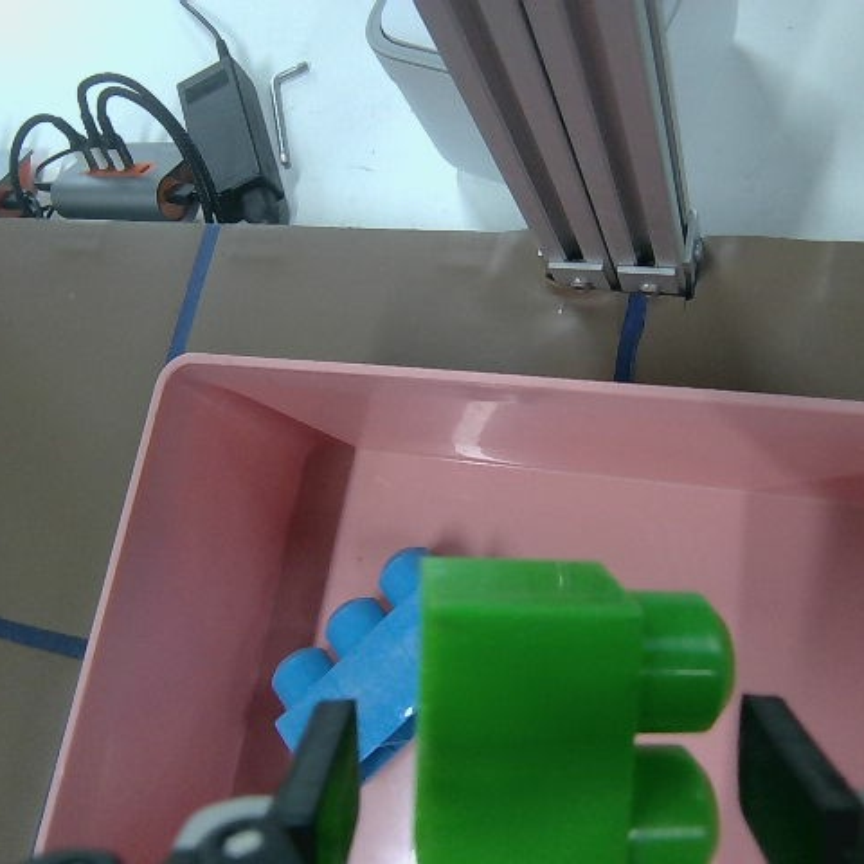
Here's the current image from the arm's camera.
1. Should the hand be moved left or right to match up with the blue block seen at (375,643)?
left
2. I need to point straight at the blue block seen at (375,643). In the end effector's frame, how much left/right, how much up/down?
left: 6 cm; down: 5 cm
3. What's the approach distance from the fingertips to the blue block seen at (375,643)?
approx. 18 cm
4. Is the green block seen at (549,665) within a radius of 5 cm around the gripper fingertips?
yes
